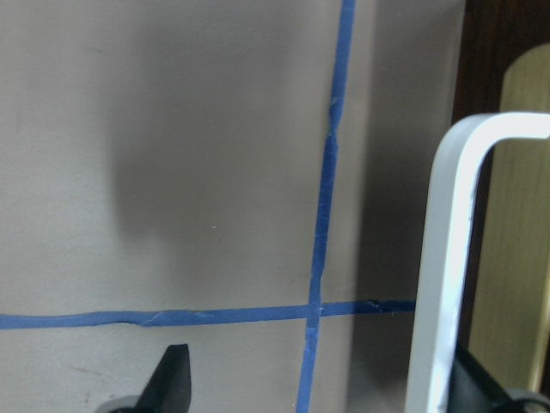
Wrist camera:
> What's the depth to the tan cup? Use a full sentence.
I can't tell, because I don't see any tan cup.
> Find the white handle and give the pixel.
(446,258)
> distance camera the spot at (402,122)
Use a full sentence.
Measured from the camera, the spot at (402,122) is 28.5 centimeters away.
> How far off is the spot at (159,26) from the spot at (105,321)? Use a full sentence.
The spot at (105,321) and the spot at (159,26) sit about 18.0 centimeters from each other.
